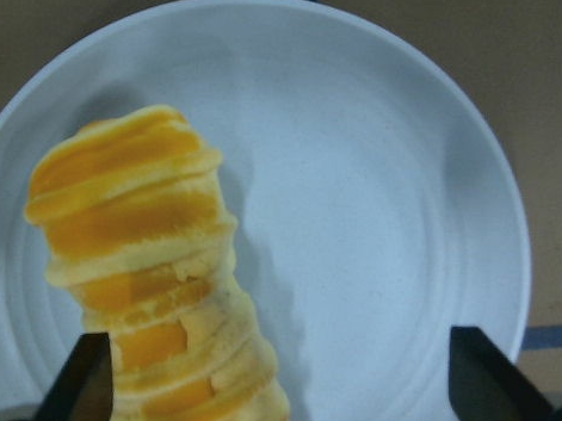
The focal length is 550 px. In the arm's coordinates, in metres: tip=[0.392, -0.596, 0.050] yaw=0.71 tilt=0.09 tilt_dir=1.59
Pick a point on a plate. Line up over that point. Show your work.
Plate: at (369, 185)
Spot straight below the gripper: (258, 284)
Offset right in the picture ≈ 0.043 m
Offset up in the picture ≈ 0.037 m
Picture right, in the arm's axes = (cos(yaw), sin(yaw)) = (cos(0.71), sin(0.71)) = (0.758, 0.652)
Picture up, in the arm's axes = (-sin(yaw), cos(yaw)) = (-0.652, 0.758)
Move = offset right · picture right + offset up · picture up = 0.043 · (0.758, 0.652) + 0.037 · (-0.652, 0.758) = (0.008, 0.056) m
New position = tip + move = (0.392, -0.596) + (0.008, 0.056) = (0.400, -0.540) m
Distance to move = √(0.008² + 0.056²) = 0.057 m
Lined up to begin with (within 0.02 m)? 0.057 ≥ 0.02, so no
